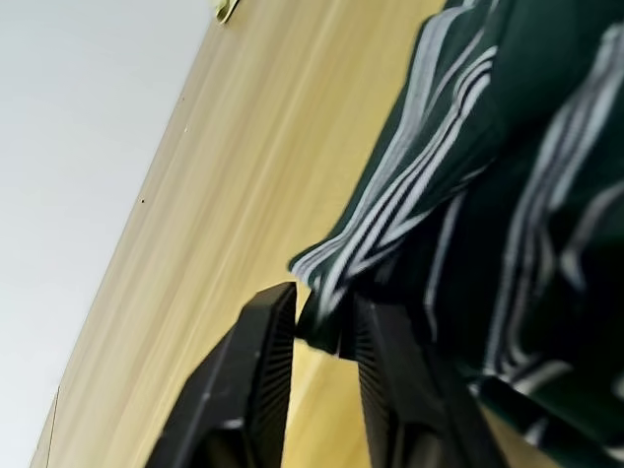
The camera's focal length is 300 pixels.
The front-to-back separation from the spot at <336, 351> back to the spot at <118, 391> is 23 centimeters.
The spot at <33, 292> and the spot at <558, 91> sit about 65 centimeters from each other.
The range from the camera to the spot at <234, 260> is 23 centimeters.
